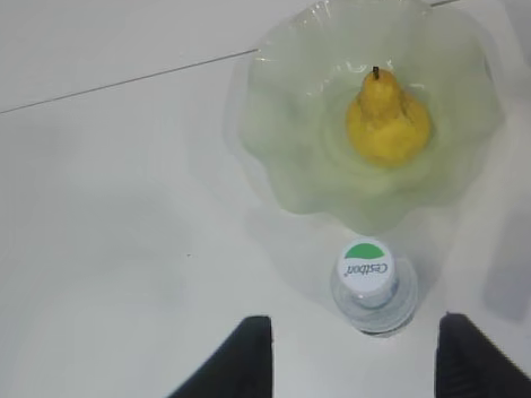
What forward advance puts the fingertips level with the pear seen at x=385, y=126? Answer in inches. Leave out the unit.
13
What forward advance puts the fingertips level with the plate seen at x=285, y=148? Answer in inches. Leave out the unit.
15
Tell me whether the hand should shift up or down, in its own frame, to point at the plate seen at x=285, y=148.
down
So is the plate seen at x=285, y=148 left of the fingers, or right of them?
left
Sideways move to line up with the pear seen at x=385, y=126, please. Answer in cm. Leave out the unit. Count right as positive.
3
